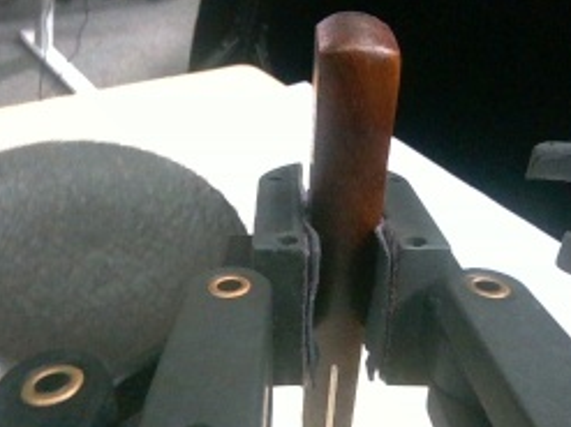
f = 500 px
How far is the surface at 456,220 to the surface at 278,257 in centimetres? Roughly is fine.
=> Roughly 47 cm.
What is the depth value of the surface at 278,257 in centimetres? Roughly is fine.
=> Roughly 8 cm.
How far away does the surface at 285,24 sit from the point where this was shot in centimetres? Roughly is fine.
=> Roughly 144 cm.
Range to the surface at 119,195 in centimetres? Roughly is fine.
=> Roughly 38 cm.
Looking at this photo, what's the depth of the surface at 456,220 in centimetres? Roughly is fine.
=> Roughly 51 cm.
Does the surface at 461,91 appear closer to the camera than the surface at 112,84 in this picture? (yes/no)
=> Yes.
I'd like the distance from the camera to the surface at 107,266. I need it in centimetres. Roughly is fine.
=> Roughly 33 cm.
